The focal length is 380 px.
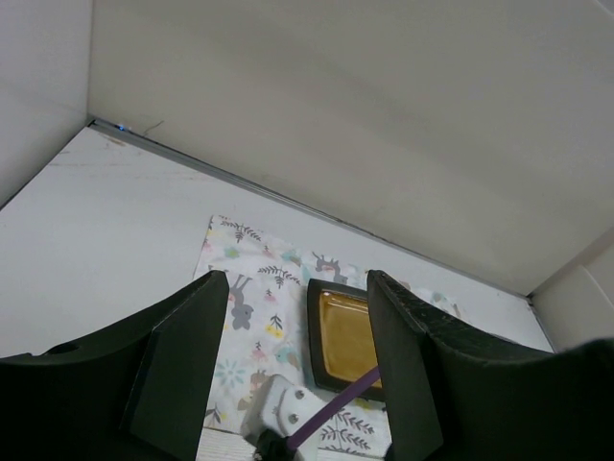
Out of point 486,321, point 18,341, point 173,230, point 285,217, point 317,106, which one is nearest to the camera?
point 18,341

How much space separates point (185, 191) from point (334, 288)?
0.313 metres

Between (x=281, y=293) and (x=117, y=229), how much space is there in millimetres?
263

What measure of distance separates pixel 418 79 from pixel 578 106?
1.019 feet

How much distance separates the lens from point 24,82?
469 mm

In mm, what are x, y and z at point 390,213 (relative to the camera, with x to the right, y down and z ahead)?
(183, -50, 849)

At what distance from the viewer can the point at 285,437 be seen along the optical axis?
0.722 ft

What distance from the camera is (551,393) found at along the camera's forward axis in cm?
4.1

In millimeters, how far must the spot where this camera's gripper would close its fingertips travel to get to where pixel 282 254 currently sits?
519

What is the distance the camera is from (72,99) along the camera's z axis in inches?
23.96

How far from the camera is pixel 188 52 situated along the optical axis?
0.619 meters

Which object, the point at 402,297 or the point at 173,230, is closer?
the point at 402,297

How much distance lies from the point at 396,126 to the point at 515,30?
23.7 centimetres

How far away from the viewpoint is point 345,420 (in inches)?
19.68

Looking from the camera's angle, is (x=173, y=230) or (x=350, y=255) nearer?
(x=173, y=230)

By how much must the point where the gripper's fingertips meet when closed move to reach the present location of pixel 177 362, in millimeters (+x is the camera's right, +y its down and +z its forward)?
(-28, 16, -54)

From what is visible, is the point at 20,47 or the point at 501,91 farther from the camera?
the point at 501,91

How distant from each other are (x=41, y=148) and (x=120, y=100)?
165mm

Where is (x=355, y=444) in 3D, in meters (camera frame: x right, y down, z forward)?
(0.059, 0.269, 0.483)

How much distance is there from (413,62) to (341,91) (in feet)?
0.431

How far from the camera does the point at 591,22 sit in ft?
1.965

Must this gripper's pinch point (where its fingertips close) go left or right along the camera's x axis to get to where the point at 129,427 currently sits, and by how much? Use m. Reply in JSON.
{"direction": "left", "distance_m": 0.028}

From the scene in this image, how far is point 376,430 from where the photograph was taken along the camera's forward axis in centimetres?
51.1

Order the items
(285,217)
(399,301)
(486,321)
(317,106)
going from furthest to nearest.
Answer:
1. (486,321)
2. (285,217)
3. (317,106)
4. (399,301)

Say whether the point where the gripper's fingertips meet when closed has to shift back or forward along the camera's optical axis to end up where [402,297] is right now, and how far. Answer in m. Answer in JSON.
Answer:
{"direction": "back", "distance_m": 0.040}

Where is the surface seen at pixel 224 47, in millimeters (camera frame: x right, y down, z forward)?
(-142, -310, 615)

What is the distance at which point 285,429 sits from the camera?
0.222 m
